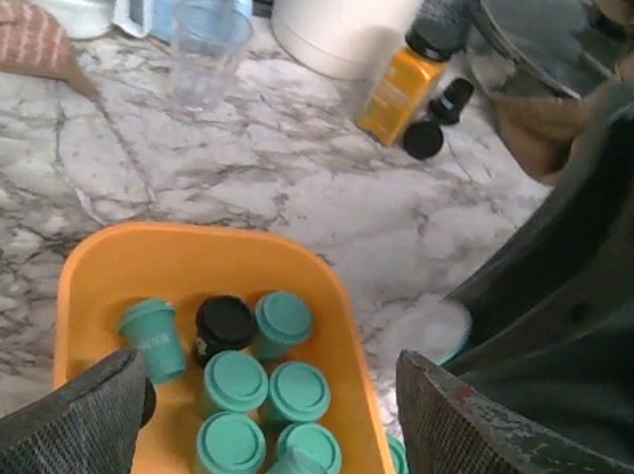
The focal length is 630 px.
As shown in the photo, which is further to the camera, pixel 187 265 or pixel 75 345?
pixel 187 265

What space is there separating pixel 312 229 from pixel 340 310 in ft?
0.45

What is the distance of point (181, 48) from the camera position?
491mm

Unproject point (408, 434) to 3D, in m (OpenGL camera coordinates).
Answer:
(0.020, -0.043, -0.134)

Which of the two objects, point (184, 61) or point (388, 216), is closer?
point (184, 61)

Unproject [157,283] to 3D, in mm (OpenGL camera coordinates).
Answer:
(-98, -29, -378)

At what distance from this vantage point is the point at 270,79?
598mm

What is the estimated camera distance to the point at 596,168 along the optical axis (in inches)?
7.97

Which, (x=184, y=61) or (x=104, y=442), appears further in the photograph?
(x=184, y=61)

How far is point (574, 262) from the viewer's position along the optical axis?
22.2 centimetres

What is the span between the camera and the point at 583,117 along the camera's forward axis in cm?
61.1

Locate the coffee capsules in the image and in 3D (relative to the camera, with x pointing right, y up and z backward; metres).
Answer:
[243,442], at (-0.037, -0.105, -0.309)

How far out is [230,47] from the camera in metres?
0.49

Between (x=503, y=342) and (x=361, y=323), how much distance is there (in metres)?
0.25

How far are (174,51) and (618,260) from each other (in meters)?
0.41

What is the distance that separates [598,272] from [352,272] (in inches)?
12.02

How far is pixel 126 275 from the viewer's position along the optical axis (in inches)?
14.30

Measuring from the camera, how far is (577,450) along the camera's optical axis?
0.290 feet
